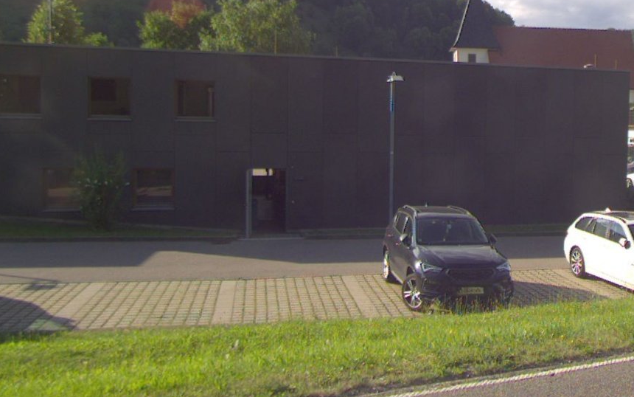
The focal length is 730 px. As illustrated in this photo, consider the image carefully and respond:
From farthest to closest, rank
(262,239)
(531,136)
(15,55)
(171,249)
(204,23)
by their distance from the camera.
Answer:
(204,23) > (531,136) > (15,55) > (262,239) > (171,249)

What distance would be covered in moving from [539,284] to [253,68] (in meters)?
13.6

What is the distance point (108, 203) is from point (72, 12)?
110ft

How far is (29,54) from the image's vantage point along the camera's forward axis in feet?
79.4

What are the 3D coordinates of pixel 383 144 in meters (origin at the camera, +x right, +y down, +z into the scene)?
(2.34, -1.80, 25.38)

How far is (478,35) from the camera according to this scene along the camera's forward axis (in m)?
75.5

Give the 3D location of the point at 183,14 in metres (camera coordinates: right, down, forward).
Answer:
(-11.96, -16.34, 70.37)

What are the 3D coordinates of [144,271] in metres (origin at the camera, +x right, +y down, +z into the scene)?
(-3.47, 1.42, 16.37)

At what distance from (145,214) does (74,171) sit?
2.78m

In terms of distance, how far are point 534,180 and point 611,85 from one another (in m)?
4.65

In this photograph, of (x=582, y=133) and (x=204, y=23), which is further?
(x=204, y=23)

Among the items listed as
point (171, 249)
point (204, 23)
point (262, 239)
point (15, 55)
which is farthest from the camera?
point (204, 23)

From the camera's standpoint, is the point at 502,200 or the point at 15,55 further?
the point at 502,200

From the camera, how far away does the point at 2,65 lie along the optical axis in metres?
24.3

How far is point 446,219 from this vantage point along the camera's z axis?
1395cm

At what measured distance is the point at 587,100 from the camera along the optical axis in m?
25.9

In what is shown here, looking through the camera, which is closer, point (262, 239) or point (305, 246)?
point (305, 246)

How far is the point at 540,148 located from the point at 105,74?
635 inches

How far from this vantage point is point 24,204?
81.4ft

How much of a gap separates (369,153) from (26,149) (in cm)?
1049

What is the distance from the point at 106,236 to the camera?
70.5 ft

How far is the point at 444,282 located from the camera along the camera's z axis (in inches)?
492

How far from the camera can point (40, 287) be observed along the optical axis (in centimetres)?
1474
